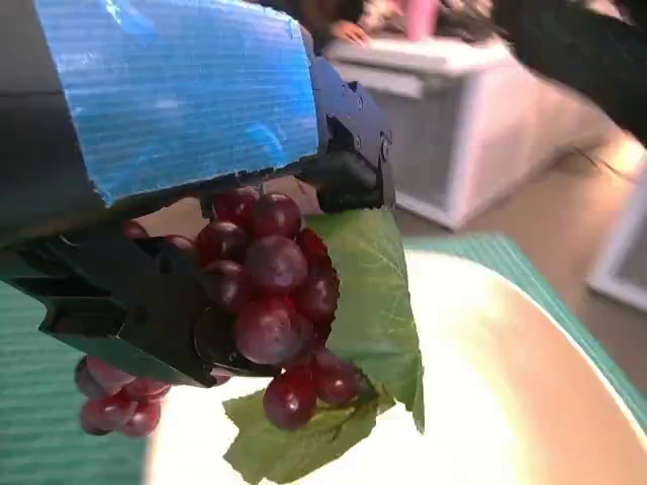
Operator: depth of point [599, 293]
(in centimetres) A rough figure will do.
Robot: 137 cm
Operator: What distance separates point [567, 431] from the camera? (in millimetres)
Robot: 221 mm
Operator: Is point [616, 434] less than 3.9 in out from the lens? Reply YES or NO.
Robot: NO
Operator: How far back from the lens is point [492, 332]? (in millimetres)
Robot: 279 mm
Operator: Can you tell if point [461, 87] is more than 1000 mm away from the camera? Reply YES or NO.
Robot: YES
